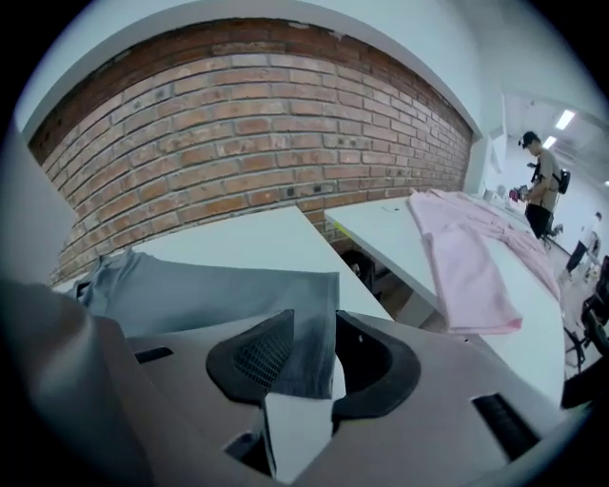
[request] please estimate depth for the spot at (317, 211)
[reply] I'd say 59.0 cm.
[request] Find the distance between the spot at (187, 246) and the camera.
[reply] The camera is 26.9 cm from the spot at (187, 246).
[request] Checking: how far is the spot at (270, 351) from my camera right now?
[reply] Around 7.6 cm.
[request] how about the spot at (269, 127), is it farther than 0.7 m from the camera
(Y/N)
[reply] N
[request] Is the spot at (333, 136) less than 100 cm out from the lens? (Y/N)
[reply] Y
